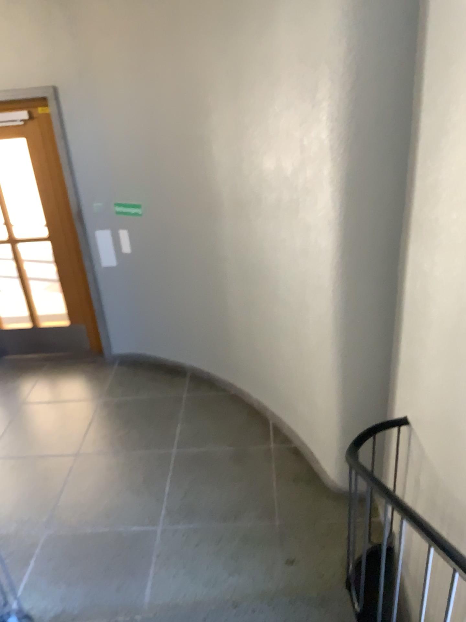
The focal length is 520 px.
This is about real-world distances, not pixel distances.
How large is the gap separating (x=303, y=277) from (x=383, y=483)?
128 centimetres

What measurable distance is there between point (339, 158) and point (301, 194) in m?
0.45

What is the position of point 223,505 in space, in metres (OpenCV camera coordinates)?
(-0.06, 1.29, 3.32)

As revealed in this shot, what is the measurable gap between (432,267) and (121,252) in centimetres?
305

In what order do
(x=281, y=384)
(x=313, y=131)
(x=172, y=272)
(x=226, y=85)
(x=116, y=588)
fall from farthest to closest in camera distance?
1. (x=172, y=272)
2. (x=281, y=384)
3. (x=226, y=85)
4. (x=116, y=588)
5. (x=313, y=131)

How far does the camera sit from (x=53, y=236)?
4.70 m

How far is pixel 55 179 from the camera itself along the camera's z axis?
14.7 feet

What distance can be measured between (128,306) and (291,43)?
2.89m

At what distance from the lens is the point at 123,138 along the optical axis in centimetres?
407

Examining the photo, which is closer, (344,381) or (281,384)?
(344,381)

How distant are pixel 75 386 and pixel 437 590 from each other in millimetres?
3418

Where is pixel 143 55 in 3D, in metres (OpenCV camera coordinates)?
(-0.63, -1.75, 3.66)

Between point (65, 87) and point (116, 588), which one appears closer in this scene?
point (116, 588)

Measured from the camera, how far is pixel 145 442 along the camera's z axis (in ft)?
12.9

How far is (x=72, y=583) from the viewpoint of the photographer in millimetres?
2920

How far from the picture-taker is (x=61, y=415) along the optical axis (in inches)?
168

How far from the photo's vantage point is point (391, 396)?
2.94 m

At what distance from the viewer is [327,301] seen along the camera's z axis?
295 centimetres

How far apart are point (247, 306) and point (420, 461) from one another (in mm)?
1824

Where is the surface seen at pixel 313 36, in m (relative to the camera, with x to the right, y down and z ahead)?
(0.38, -1.26, 2.45)

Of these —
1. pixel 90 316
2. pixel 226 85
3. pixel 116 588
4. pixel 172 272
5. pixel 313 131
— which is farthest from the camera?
pixel 90 316

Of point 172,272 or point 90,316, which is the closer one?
point 172,272

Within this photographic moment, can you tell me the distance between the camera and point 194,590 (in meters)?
2.82
